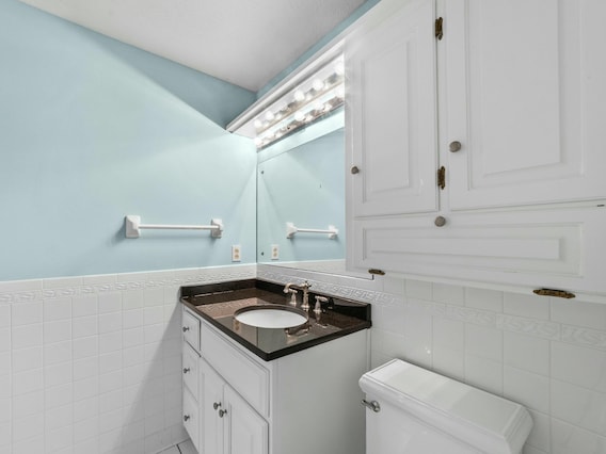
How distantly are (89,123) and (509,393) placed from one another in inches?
87.6

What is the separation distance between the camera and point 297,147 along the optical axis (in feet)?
5.91

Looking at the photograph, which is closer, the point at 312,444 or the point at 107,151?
the point at 312,444

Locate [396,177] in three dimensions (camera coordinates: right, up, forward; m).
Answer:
(0.31, 0.16, 0.92)

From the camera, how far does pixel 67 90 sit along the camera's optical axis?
1428mm

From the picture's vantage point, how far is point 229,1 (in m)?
1.35

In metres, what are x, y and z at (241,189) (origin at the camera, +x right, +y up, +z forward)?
(-0.46, 0.28, 2.06)

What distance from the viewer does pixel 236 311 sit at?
1389mm

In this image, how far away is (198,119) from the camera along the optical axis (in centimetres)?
187

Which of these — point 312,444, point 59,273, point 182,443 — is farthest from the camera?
point 182,443

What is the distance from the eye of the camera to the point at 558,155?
24.0 inches

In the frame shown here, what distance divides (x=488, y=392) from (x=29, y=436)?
6.67 ft

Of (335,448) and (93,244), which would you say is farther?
(93,244)

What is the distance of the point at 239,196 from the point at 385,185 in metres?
1.33

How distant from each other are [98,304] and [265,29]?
178cm

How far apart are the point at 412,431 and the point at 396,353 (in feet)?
1.05

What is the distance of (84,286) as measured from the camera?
56.9 inches

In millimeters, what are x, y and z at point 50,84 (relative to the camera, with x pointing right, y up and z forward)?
(-1292, 728, 1385)

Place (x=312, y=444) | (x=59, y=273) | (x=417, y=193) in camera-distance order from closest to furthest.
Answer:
(x=417, y=193)
(x=312, y=444)
(x=59, y=273)

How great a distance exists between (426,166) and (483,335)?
2.03 feet

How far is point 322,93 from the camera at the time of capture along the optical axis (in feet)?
4.83

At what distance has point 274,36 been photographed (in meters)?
1.61

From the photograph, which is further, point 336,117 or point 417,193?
point 336,117
